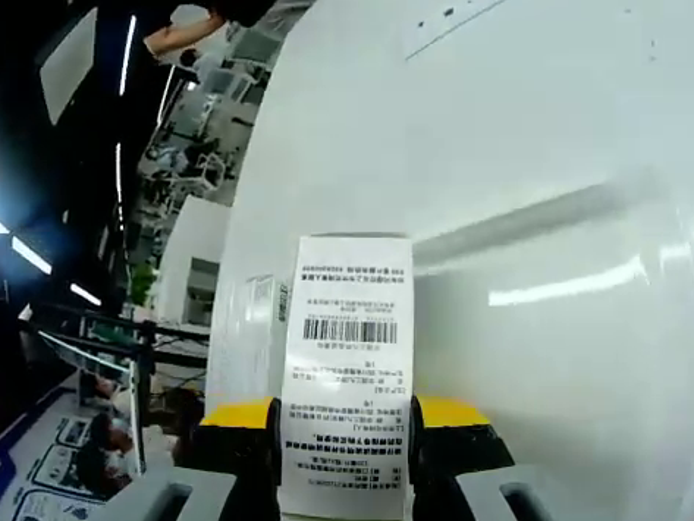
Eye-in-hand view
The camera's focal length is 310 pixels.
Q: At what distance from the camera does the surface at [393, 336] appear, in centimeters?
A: 10.8 centimeters
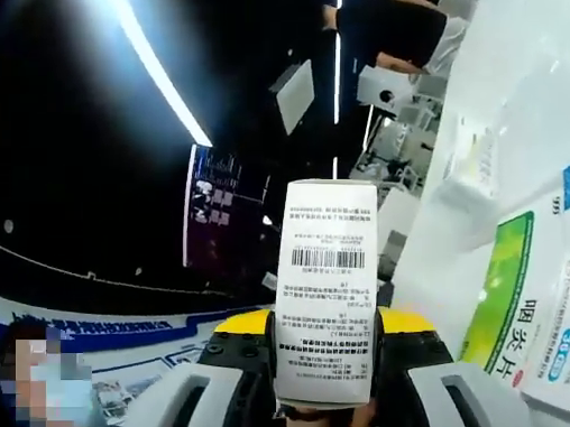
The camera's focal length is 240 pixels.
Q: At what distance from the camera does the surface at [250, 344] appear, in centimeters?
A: 7.8 centimeters
